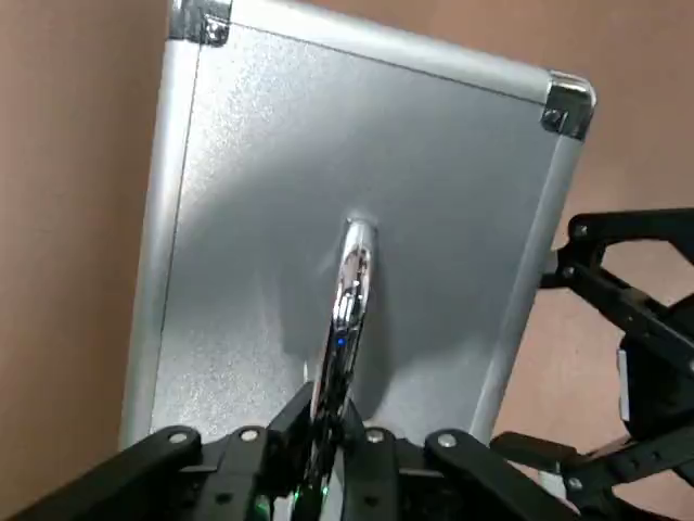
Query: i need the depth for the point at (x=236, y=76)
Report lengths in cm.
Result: Its depth is about 13.5 cm.
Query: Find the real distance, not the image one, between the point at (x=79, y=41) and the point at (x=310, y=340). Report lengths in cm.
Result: I'd say 26.0 cm.
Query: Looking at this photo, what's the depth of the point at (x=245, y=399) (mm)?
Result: It's 161 mm away.
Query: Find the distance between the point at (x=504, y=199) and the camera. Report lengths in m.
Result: Depth: 0.150 m.
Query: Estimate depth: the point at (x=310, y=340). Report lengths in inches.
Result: About 6.2 in.
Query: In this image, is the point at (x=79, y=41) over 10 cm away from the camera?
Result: Yes.
